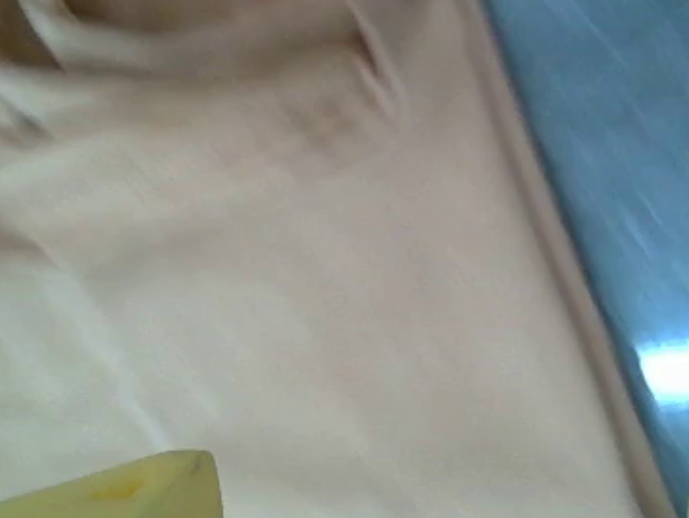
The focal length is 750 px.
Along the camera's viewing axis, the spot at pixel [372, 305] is 0.186 metres out.
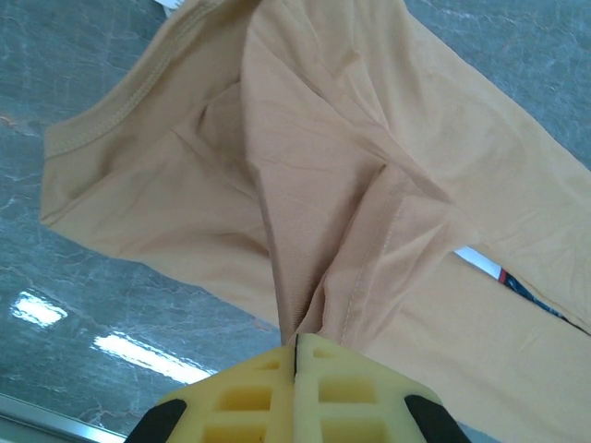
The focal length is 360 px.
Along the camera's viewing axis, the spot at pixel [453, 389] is 0.262 metres out.
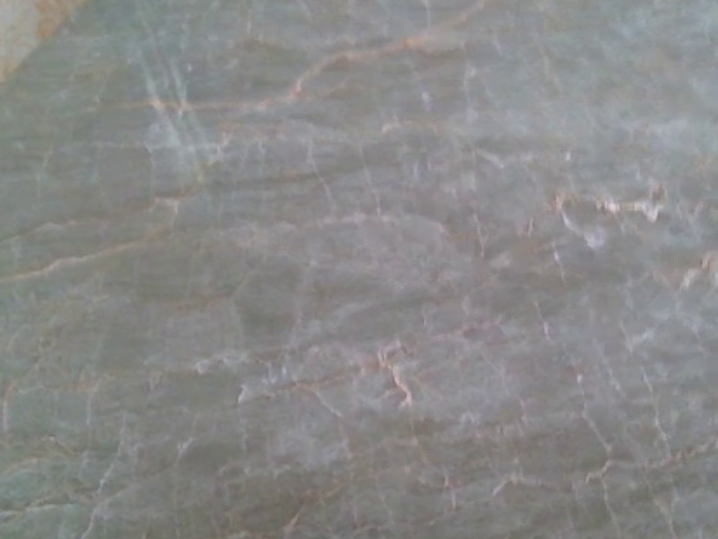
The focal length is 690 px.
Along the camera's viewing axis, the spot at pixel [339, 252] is 0.237 metres out.
